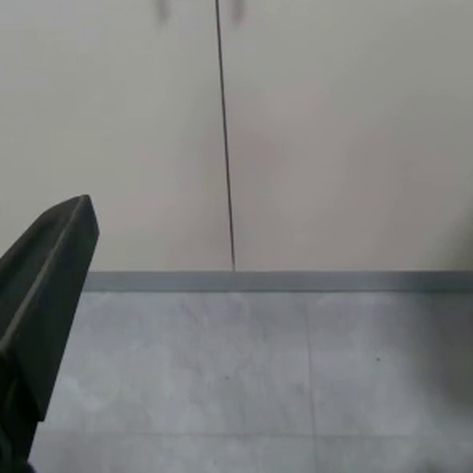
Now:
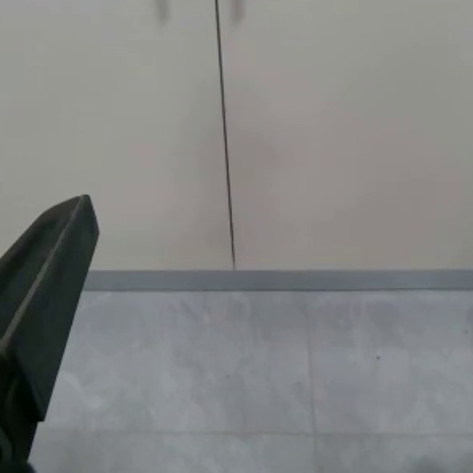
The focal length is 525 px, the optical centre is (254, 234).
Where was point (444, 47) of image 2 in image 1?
[446, 48]
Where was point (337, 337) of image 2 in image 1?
[337, 338]
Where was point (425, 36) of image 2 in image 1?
[427, 36]
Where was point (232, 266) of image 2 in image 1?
[231, 267]
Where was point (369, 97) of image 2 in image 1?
[370, 98]
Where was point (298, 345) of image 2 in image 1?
[298, 346]
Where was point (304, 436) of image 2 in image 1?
[304, 438]
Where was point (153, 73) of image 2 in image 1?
[153, 73]
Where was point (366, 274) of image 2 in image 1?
[366, 275]
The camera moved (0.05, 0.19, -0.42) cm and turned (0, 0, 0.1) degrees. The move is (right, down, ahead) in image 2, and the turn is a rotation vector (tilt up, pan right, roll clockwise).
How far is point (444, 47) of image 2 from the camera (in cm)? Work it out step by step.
Match in image 1: (446, 48)
Lens distortion: small
Corrected for the turn = (446, 48) rotated by (0, 0, -0.1) degrees = (446, 48)
Shift in x = 446 - 444 = 2 px, too small to triangulate
Estimated depth ≈ 62.3 cm
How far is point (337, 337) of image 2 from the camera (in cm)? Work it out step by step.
Match in image 1: (337, 338)
Lens distortion: small
Corrected for the turn = (337, 338) rotated by (0, 0, -0.1) degrees = (337, 338)
Shift in y = 338 - 337 = 1 px, too small to triangulate
Estimated depth ≈ 93.2 cm
